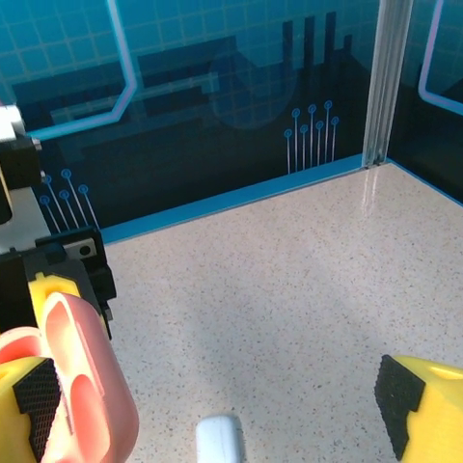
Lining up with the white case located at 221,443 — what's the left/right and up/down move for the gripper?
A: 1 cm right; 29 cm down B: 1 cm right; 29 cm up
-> A
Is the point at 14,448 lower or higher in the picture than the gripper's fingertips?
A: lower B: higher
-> A
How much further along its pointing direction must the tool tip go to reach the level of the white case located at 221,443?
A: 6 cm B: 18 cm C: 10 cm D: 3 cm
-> B
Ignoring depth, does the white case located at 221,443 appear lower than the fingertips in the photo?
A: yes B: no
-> A
